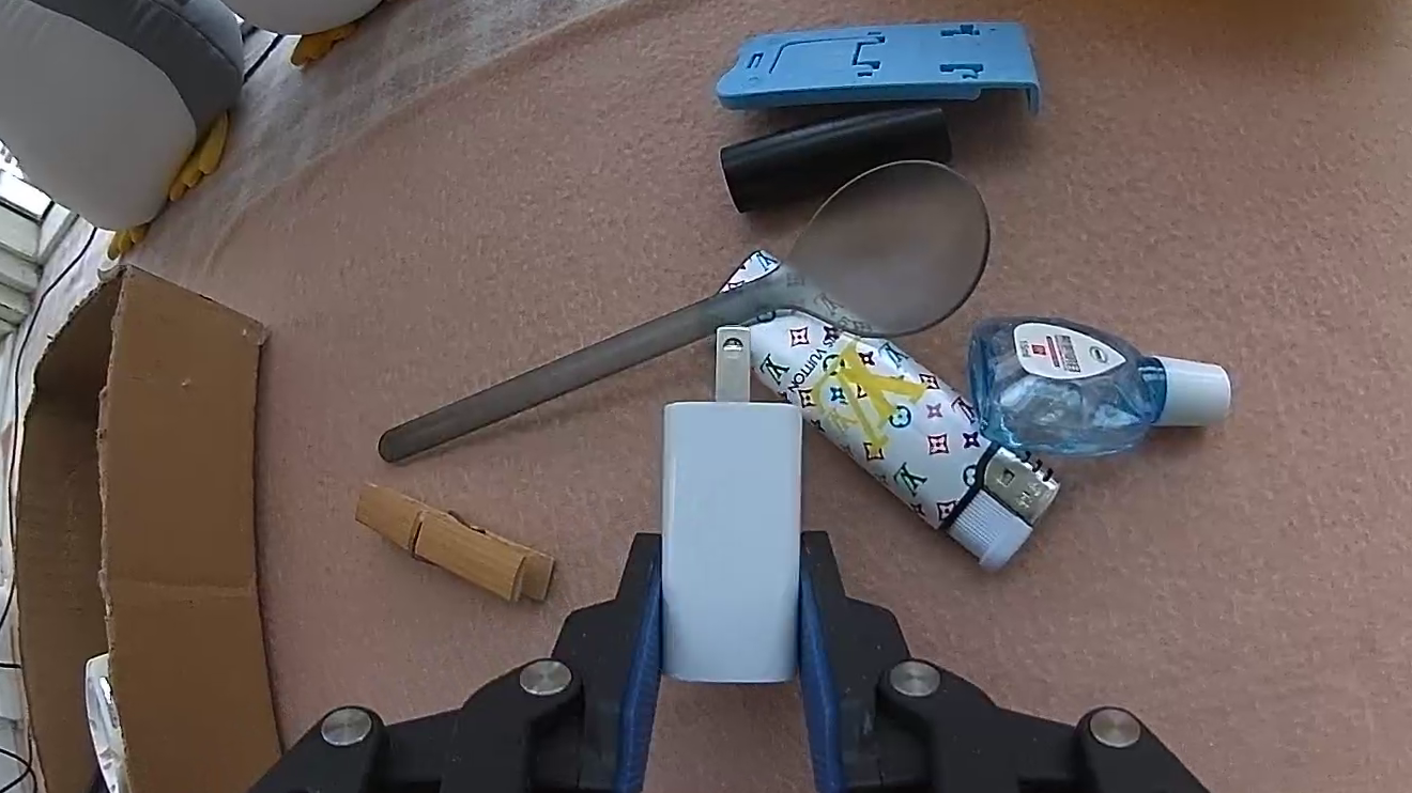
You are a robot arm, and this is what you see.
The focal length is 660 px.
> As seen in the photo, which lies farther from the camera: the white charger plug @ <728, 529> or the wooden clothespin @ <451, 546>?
The wooden clothespin is the farther one.
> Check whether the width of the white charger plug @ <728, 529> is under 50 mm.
Yes.
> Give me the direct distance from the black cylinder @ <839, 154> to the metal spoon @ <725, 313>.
Close to 44 mm.
